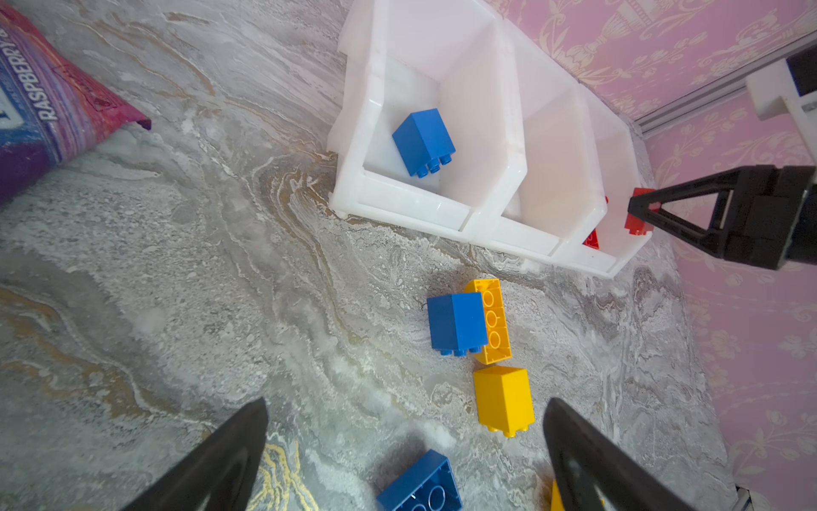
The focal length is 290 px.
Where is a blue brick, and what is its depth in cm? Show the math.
Location: (455, 311)
Endpoints: (430, 328), (484, 322)
Size in the image = √((484 - 430)² + (328 - 322)²) = 54 px
Physical size ≈ 4.3 cm
Distance = focal length · physical size / size in the image = 290 · 4.3 / 54 = 23.1 cm
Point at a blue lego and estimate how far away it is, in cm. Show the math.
Location: (421, 137)
Endpoints: (400, 153), (447, 132)
Size in the image = √((447 - 400)² + (153 - 132)²) = 51 px
Physical size ≈ 4.3 cm
Distance = focal length · physical size / size in the image = 290 · 4.3 / 51 = 24.5 cm
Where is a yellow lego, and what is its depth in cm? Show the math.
Location: (500, 384)
Endpoints: (477, 404), (531, 398)
Size in the image = √((531 - 477)² + (404 - 398)²) = 54 px
Physical size ≈ 4.4 cm
Distance = focal length · physical size / size in the image = 290 · 4.4 / 54 = 23.6 cm
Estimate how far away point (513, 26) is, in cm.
25.3
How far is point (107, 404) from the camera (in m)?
0.131
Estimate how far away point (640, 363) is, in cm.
41.9
